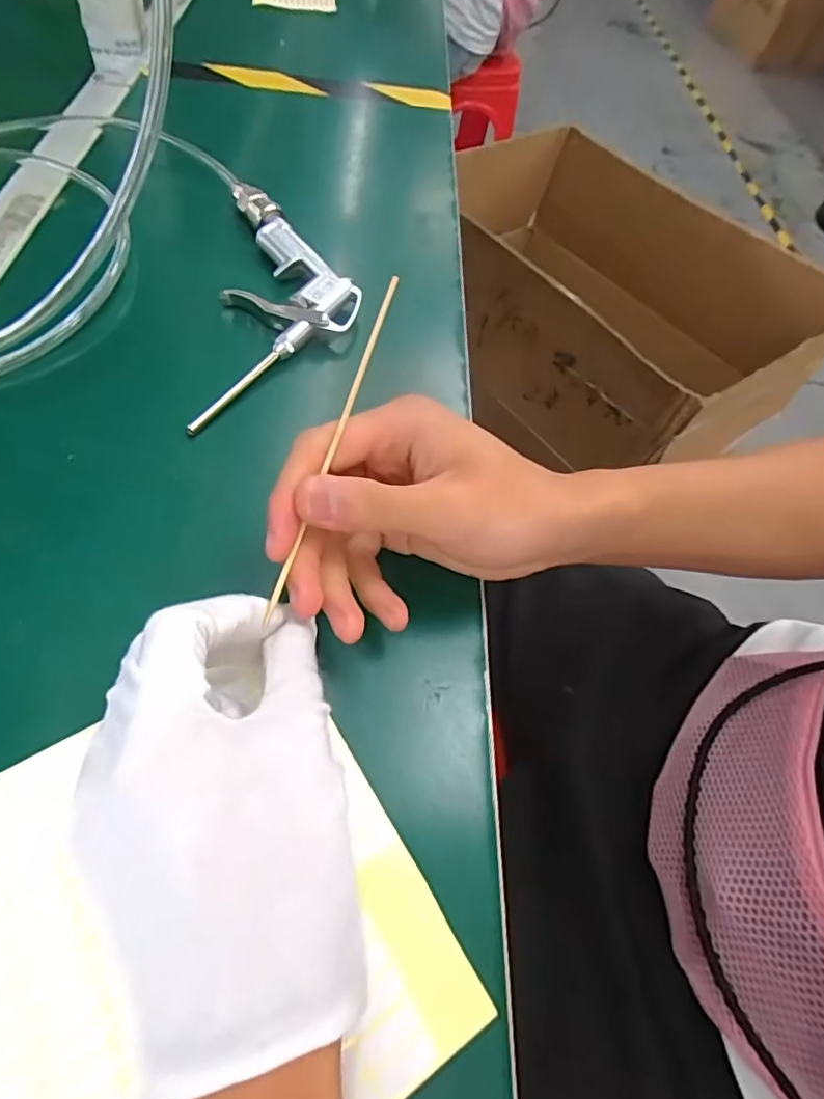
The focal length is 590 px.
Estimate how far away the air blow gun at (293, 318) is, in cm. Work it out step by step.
Opposite edges: (242, 182), (194, 437)
Real size ≈ 16.6 cm
Apparent size = √((242 − 194)² + (437 − 182)²) = 259 px
Depth = focal length × real size ÷ apparent size = 590 × 16.6 ÷ 259 = 37.8 cm
